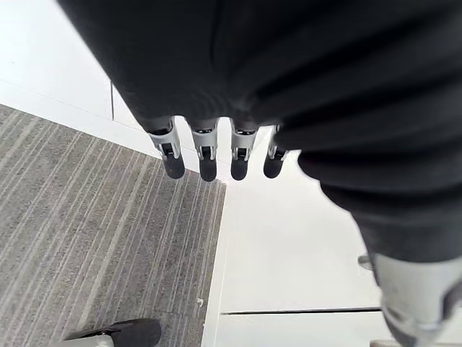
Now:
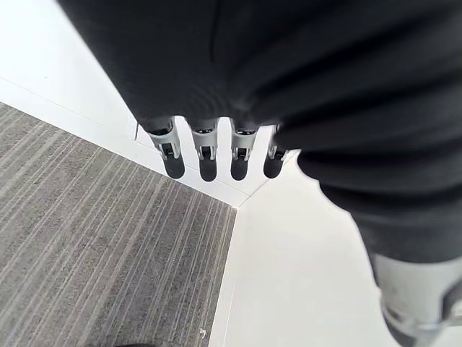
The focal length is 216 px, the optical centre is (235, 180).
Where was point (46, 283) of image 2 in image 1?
[41, 268]
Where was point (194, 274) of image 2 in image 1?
[188, 249]
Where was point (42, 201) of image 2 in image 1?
[27, 190]
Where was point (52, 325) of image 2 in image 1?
[52, 307]
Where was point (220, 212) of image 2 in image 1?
[209, 187]
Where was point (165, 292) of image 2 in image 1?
[160, 268]
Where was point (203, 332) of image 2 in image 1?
[201, 301]
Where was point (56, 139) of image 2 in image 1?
[33, 127]
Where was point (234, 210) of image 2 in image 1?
[224, 185]
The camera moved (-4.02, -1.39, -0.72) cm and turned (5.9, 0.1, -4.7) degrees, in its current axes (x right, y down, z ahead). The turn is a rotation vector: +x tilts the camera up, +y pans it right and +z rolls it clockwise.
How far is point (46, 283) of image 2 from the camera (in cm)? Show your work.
Same point in image 1: (41, 268)
Lens distortion: small
Corrected for the turn = (41, 268) rotated by (-5.9, -0.1, 4.7) degrees = (24, 278)
Shift in x = 24 - 46 = -22 px
Pixels from centre = 24 - 235 = -211 px
Depth = (focal length * move right - pixels from centre * move ahead) / shift = (216 * (-4.02) - (-211) * (-0.72)) / (-22) = (-868.32 - 151.92) / (-22) = -1020.24 / (-22) = 46.4 cm
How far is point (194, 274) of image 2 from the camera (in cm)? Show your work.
Same point in image 1: (188, 249)
Lens distortion: small
Corrected for the turn = (188, 249) rotated by (-5.9, -0.1, 4.7) degrees = (179, 270)
Shift in x = 179 - 194 = -15 px
Pixels from centre = 179 - 235 = -56 px
Depth = (focal length * move right - pixels from centre * move ahead) / shift = (216 * (-4.02) - (-56) * (-0.72)) / (-15) = (-868.32 - 40.32) / (-15) = -908.64 / (-15) = 60.6 cm
